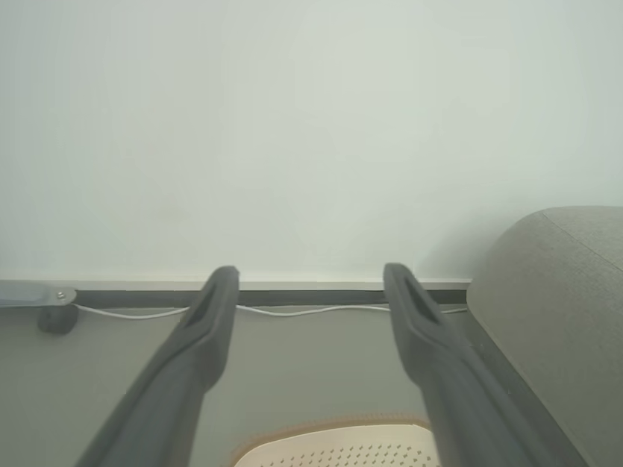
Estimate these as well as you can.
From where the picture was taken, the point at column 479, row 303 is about 67.0 cm away.
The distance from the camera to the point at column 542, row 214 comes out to 60.3 cm.
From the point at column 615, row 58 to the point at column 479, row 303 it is 49.7 cm.
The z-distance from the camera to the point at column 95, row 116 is 53.8 cm.
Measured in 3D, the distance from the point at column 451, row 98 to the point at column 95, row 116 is 56.1 cm.
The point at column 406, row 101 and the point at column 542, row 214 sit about 30.0 cm from each other.
